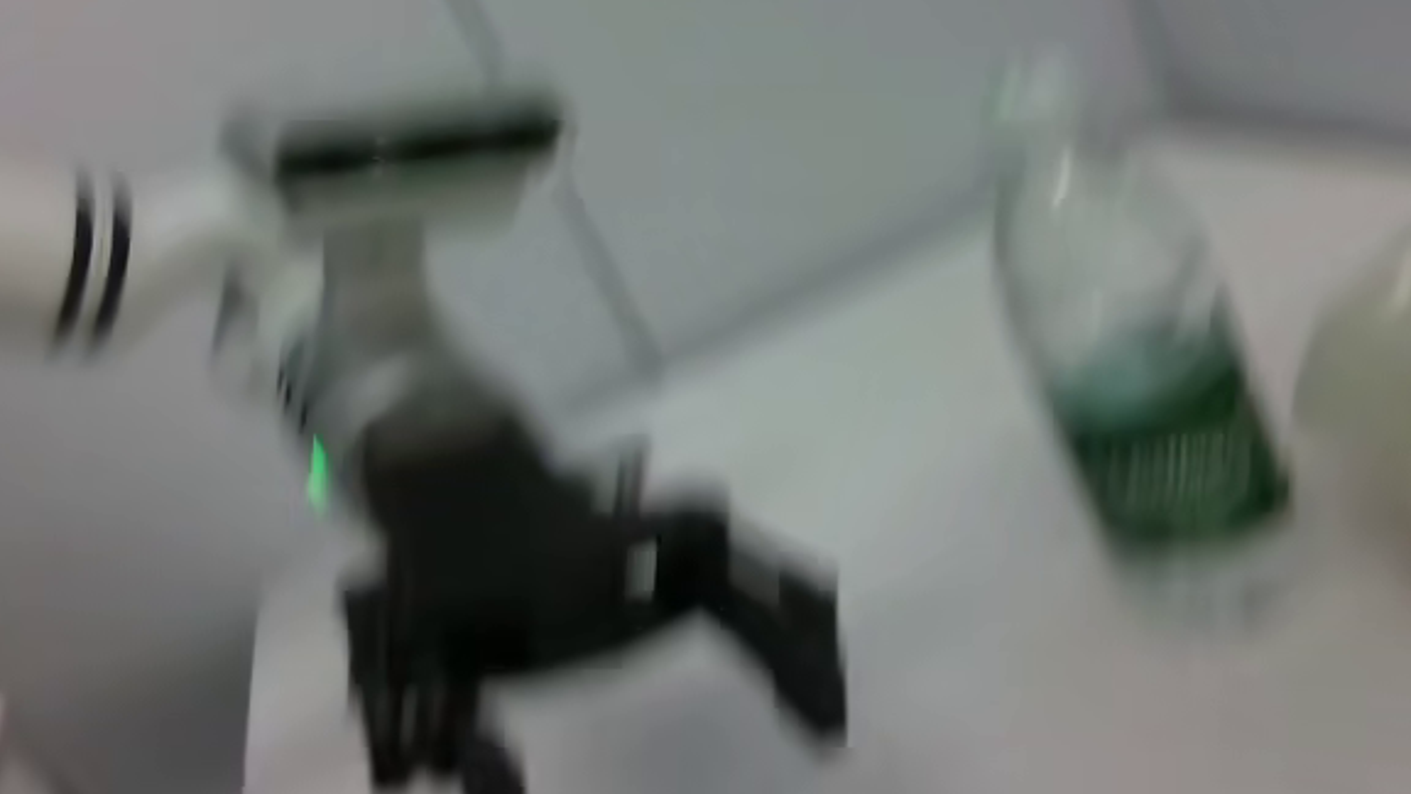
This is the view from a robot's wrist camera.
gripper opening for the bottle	0.056 m
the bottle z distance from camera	0.407 m
